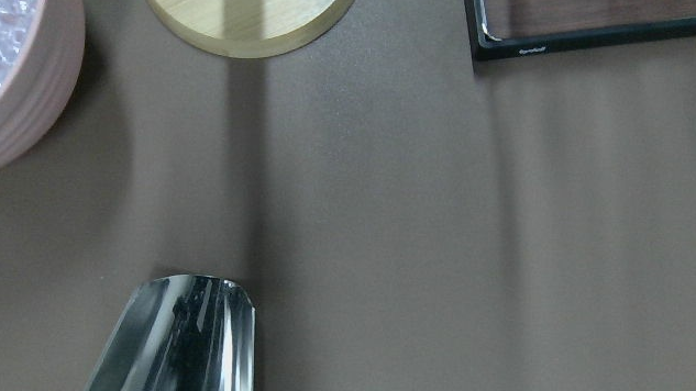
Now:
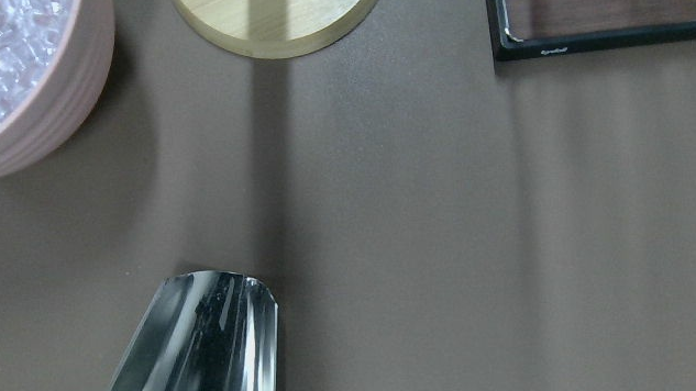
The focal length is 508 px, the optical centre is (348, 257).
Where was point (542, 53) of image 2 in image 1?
[520, 52]
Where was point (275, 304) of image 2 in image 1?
[252, 308]
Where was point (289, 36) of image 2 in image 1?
[265, 35]
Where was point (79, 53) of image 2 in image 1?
[46, 53]
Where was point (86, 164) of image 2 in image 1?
[58, 166]
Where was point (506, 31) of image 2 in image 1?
[484, 30]
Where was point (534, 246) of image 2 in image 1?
[514, 247]
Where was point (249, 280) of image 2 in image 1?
[226, 283]
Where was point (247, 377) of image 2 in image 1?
[225, 382]
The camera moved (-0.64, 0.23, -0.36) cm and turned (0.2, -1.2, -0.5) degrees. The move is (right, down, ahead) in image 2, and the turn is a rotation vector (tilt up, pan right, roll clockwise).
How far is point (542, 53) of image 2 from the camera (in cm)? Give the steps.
Match in image 1: (520, 52)
Lens distortion: small
With the camera's turn undone = (520, 52) rotated by (-0.2, 1.2, 0.5) degrees = (533, 54)
Parallax in x = 533 - 542 = -9 px, too small to triangulate
Estimated depth ≈ 31.3 cm
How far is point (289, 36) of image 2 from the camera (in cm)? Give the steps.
Match in image 1: (265, 35)
Lens distortion: small
With the camera's turn undone = (265, 35) rotated by (-0.2, 1.2, 0.5) degrees = (278, 37)
Parallax in x = 278 - 289 = -11 px
Pixels from centre = 278 - 348 = -70 px
Depth = (focal length · move right - pixels from centre · move ahead) / parallax = (508 · (-0.64) - (-70) · (-0.36)) / (-11) = (-325.12 - 25.2) / (-11) = -350.32 / (-11) = 31.8 cm
